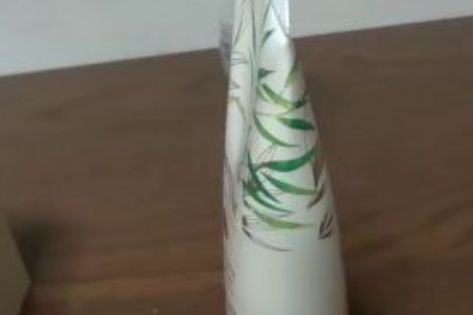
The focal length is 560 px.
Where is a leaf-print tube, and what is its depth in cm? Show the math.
Position in the image: (282, 191)
Opposite edges: (224, 183), (327, 176)
Size in pixels = sqrt((327 - 224)^2 + (183 - 176)^2) = 103 px
True size: about 3.3 cm
Distance from the camera = focal length * true size / size in pixels = 560 * 3.3 / 103 = 17.9 cm
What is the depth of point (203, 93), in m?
0.53
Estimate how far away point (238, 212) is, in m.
0.18
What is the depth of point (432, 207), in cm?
36.1
